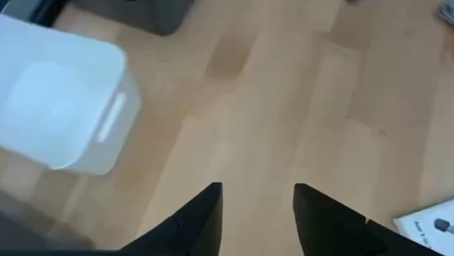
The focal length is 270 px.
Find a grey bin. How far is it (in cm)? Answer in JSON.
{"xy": [150, 11], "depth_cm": 33.4}
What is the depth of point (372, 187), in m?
0.305
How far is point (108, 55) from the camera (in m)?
0.284
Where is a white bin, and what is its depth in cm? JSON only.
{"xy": [48, 98], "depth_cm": 35.2}
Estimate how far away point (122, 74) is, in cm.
27.3
